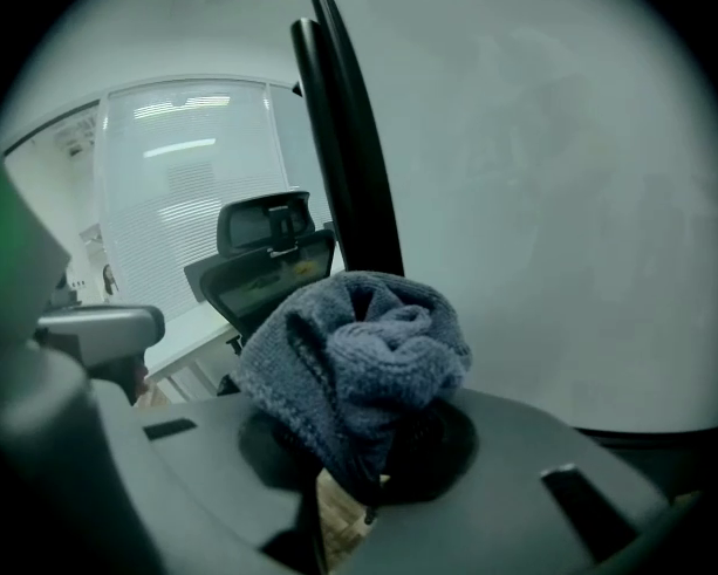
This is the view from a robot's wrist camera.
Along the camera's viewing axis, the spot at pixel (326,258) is 74.7 centimetres out.
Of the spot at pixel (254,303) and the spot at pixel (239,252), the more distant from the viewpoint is the spot at pixel (254,303).
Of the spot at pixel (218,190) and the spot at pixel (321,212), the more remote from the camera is the spot at pixel (321,212).
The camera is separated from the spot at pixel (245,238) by 46.1 centimetres.
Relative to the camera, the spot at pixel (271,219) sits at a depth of 44.5 centimetres.
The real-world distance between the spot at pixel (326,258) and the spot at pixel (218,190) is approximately 101.1 centimetres.
